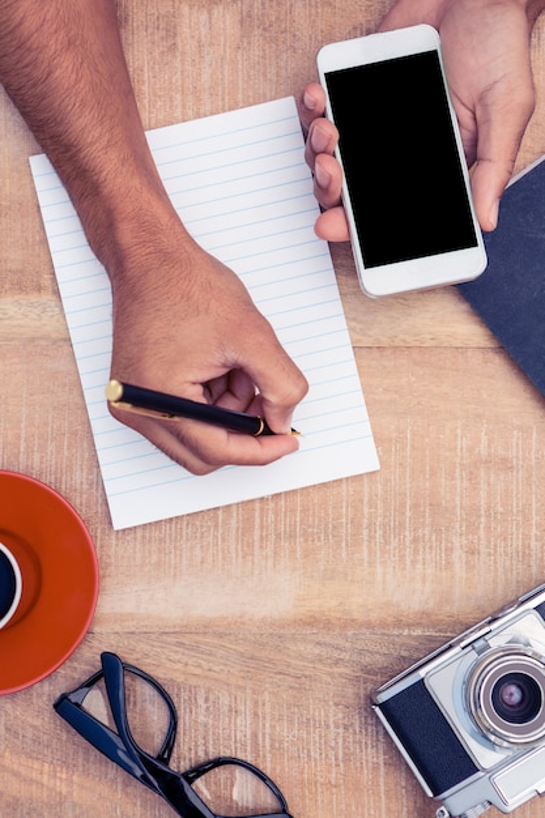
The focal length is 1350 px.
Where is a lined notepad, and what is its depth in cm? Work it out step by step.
Position in the image: (281, 278)
Opposite edges: (218, 118), (230, 502)
Size in pixels = sqrt((230 - 218)**2 + (502 - 118)**2) = 384 px
Actual size ~ 22.1 cm
Distance = focal length * actual size / size in pixels = 1350 * 22.1 / 384 = 77.7 cm
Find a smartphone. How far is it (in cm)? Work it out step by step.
Position in the image: (401, 161)
Opposite edges: (375, 35), (425, 286)
Size in pixels = sqrt((425 - 375)**2 + (286 - 35)**2) = 256 px
Actual size ~ 14.0 cm
Distance = focal length * actual size / size in pixels = 1350 * 14.0 / 256 = 73.8 cm
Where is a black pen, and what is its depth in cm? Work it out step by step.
Position in the image: (183, 409)
Opposite edges: (106, 392), (297, 434)
Size in pixels = sqrt((297 - 106)**2 + (434 - 392)**2) = 196 px
Actual size ~ 9.6 cm
Distance = focal length * actual size / size in pixels = 1350 * 9.6 / 196 = 66.1 cm
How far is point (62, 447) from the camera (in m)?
0.78
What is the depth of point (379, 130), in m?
0.74
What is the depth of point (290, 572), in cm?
77.4
